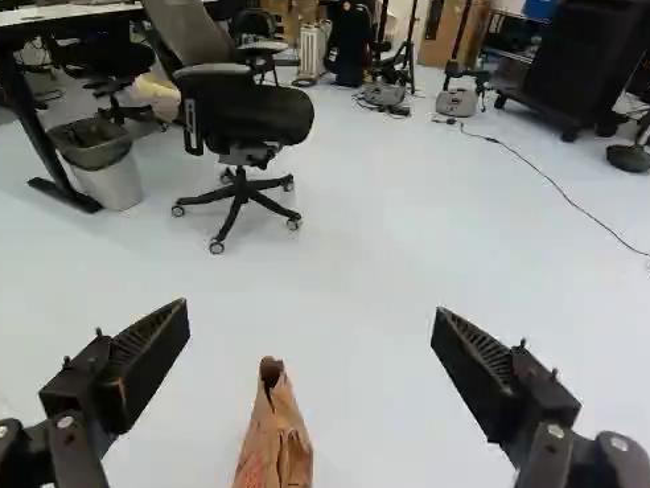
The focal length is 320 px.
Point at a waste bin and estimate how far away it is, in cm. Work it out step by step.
Pixel: (101, 176)
Edges: (79, 120), (134, 204)
Size in the image = sqrt((134 - 79)^2 + (204 - 120)^2) = 100 px
True size: about 49.8 cm
Depth = focal length * true size / size in the image = 320 * 49.8 / 100 = 159.4 cm
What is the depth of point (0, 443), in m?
0.094
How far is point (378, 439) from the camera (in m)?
0.898
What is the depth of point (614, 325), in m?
1.185
